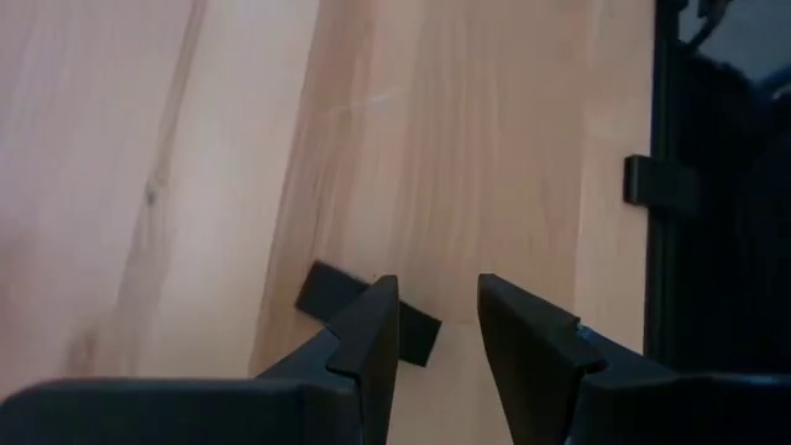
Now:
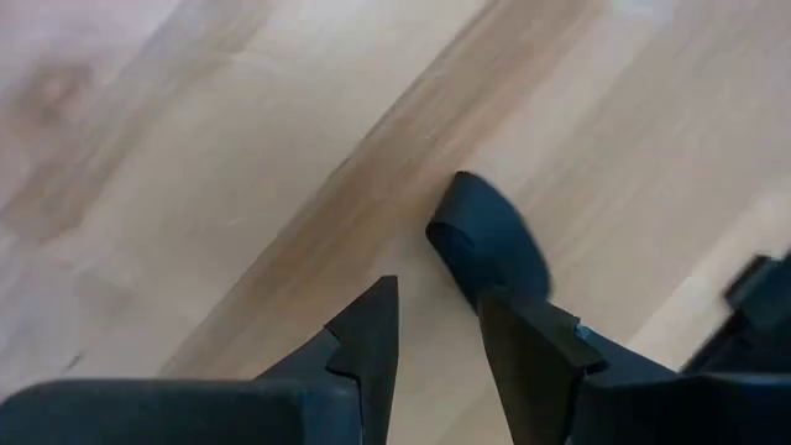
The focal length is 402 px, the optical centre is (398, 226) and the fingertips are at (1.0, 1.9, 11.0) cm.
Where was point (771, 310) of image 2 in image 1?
[676, 195]
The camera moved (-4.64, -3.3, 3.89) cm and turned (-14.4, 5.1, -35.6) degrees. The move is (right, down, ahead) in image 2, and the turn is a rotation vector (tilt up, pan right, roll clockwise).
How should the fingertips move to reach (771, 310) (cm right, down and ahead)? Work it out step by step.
Match in image 1: (676, 195)
Lens distortion: small
Without the rotation = (676, 195) rotated by (14.4, -5.1, 35.6) degrees = (625, 253)
Disparity in x = 625 - 771 = -146 px
Pixels from centre = 625 - 398 = 227 px
Depth = (focal length × move right - pixels from centre × move ahead) / disparity = (402 × (-4.64) - 227 × 3.89) / (-146) = (-1865.28 - 883.03) / (-146) = -2748.31 / (-146) = 18.8 cm
Right of the camera ≈ 17.7 cm
Down from the camera ≈ 4.0 cm
Offset = (right, down, depth) - fingertips = (17.7, 4.0, 18.8) - (1.0, 1.9, 11.0) = (16.7, 2.1, 7.8) cm
Between the fingers? no
